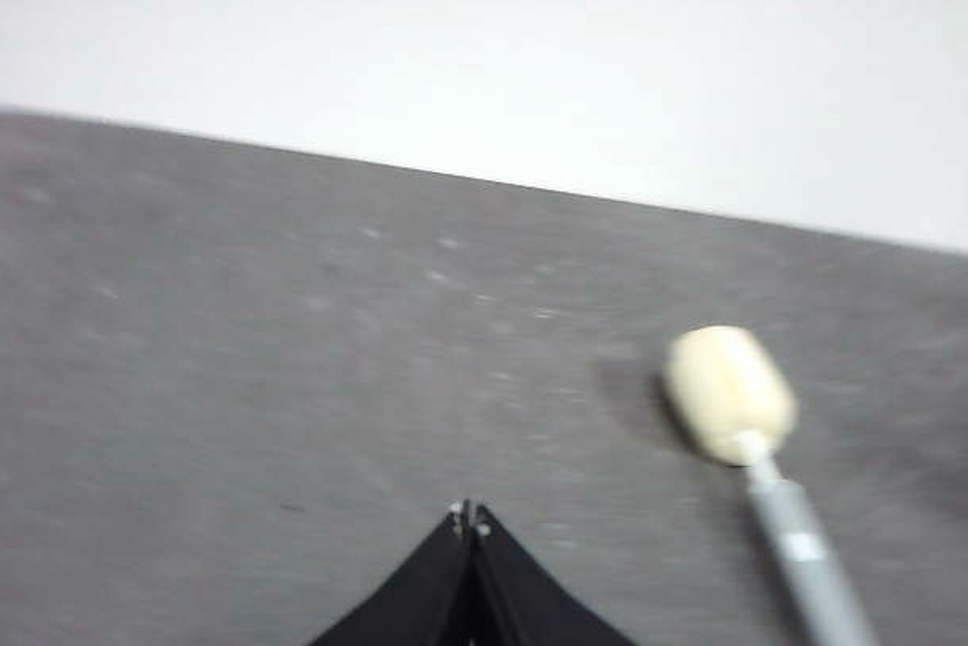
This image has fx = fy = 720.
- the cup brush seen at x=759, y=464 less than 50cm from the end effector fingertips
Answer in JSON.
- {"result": true}
